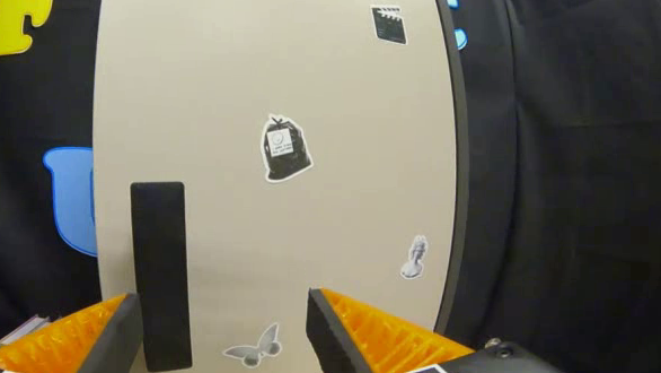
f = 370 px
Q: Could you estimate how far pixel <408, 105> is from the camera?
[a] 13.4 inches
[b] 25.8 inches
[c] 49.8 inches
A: a
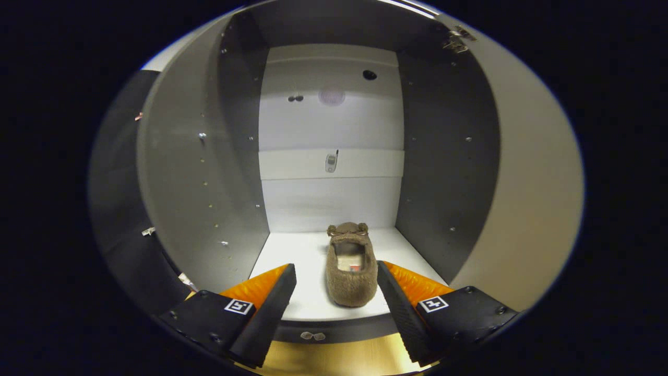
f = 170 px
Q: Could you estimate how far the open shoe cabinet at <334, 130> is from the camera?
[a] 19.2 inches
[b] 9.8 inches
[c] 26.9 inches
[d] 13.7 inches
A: d
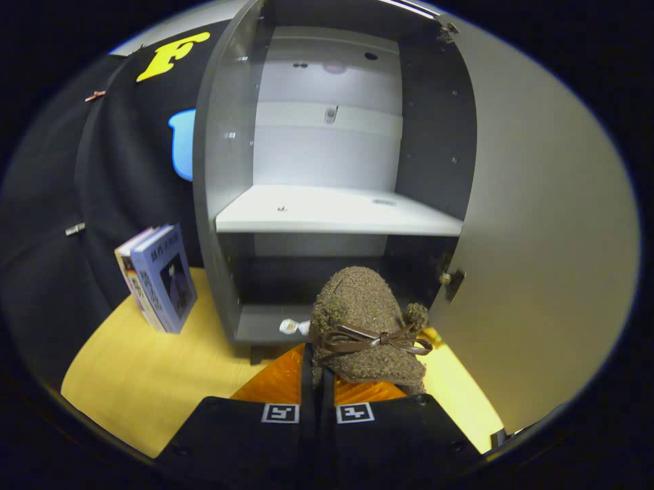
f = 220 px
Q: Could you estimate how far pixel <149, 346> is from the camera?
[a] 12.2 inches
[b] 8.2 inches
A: a
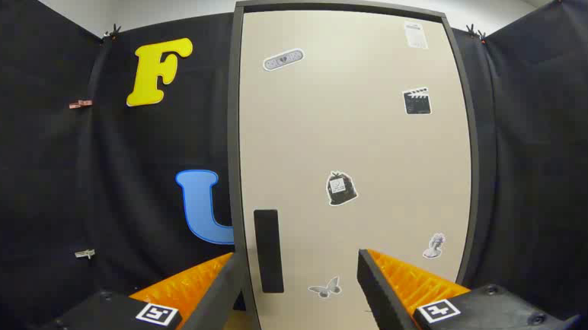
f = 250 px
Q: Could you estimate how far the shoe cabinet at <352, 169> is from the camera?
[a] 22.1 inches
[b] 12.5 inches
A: b
